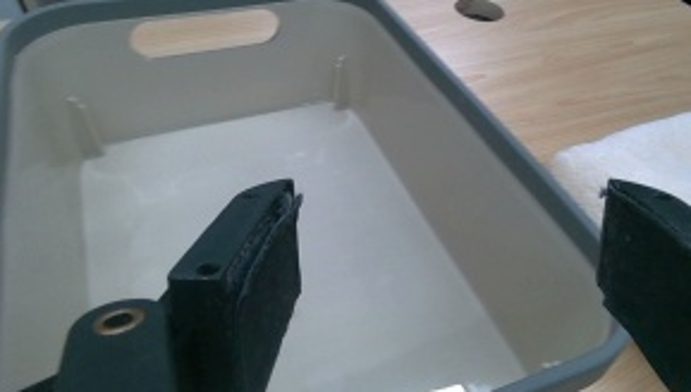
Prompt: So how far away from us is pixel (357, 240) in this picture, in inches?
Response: Approx. 11.2 in.

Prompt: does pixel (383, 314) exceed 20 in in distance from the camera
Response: No.

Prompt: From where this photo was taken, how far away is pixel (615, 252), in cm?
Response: Approx. 9.1 cm.

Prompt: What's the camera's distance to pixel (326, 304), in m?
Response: Approx. 0.257 m.

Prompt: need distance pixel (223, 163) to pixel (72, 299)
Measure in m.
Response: Approx. 0.119 m.

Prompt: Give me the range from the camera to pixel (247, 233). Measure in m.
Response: Approx. 0.080 m.

